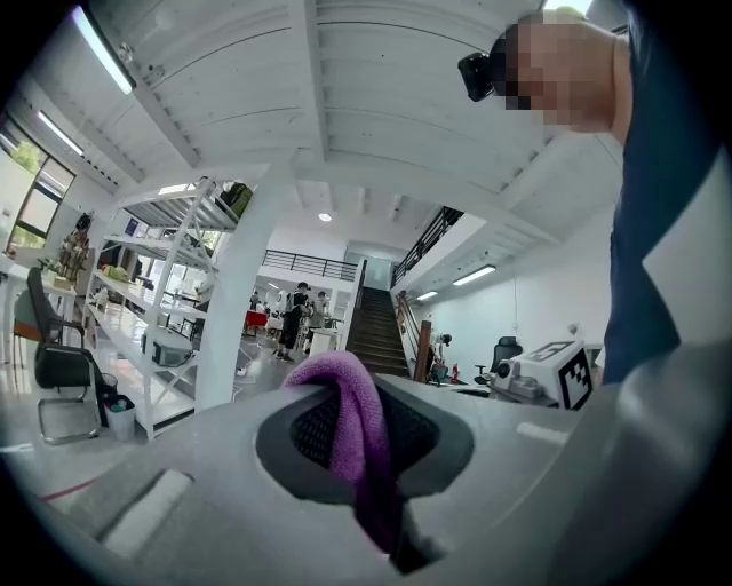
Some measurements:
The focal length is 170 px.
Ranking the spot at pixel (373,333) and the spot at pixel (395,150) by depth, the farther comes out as the spot at pixel (373,333).
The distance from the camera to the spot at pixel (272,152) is 1.5 m.
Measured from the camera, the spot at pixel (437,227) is 3.9 m away.
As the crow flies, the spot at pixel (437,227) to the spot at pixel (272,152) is 3.7 m.
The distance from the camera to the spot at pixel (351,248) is 7.3 m.
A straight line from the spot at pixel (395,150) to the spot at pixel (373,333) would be 3.8 m long.
